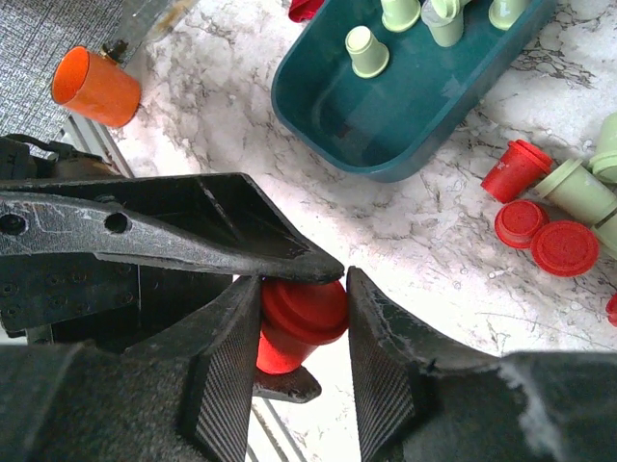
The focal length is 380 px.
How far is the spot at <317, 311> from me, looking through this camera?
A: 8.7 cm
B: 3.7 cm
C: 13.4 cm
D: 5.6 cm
C: 13.4 cm
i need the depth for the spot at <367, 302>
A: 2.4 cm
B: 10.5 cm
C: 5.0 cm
B: 10.5 cm
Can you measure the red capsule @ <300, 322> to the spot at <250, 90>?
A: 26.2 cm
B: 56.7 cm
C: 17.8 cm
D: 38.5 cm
D: 38.5 cm
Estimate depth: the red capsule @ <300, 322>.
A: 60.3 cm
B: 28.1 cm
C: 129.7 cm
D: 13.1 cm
D: 13.1 cm
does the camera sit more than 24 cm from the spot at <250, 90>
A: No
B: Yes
B: Yes
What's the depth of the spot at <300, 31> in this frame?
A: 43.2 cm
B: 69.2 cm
A: 43.2 cm
